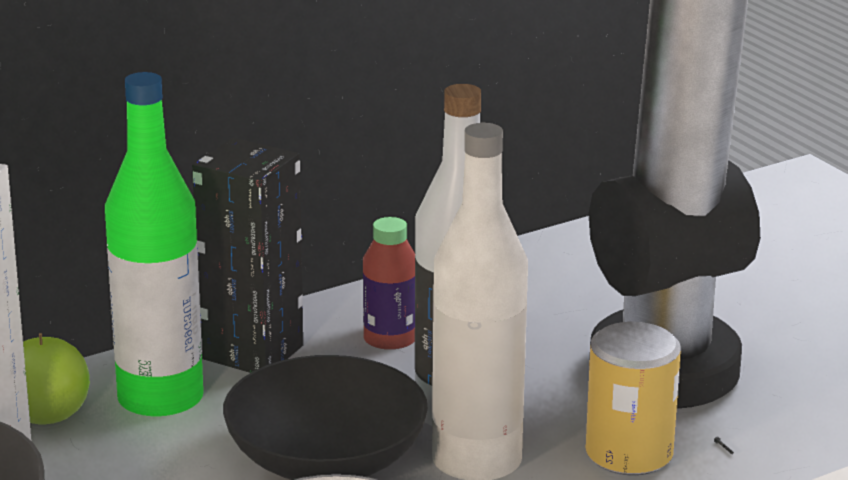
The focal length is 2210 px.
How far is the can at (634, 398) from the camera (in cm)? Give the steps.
Actual span ≈ 7.3 cm
Edge pixels: (588, 396), (676, 400)
Span in the image = sqrt((676 - 588)^2 + (400 - 396)^2) = 88 px
Depth = focal length * actual span / span in the image = 2210 * 7.3 / 88 = 183.3 cm
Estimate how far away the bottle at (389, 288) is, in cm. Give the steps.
Actual span ≈ 12.3 cm
Edge pixels: (389, 217), (389, 349)
Span in the image = 349 - 217 = 132 px
Depth = focal length * actual span / span in the image = 2210 * 12.3 / 132 = 205.9 cm
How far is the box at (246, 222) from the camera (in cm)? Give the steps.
Actual span ≈ 20.8 cm
Edge pixels: (245, 141), (250, 372)
Span in the image = sqrt((250 - 245)^2 + (372 - 141)^2) = 231 px
Depth = focal length * actual span / span in the image = 2210 * 20.8 / 231 = 199.0 cm
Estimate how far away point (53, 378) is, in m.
1.865
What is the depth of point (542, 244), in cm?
221.6
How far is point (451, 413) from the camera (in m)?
1.809
